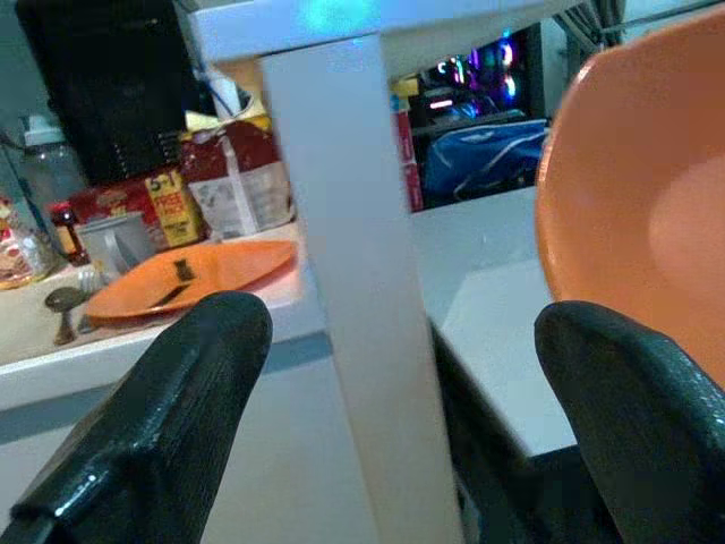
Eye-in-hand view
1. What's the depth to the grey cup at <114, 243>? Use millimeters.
about 566 mm
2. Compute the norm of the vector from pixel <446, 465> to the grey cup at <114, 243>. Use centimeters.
about 47.0 cm
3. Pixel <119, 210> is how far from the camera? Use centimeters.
about 70.3 cm
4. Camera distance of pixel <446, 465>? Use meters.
about 0.493 m
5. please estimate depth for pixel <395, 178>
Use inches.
about 14.9 in
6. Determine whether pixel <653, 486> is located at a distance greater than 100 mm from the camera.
no
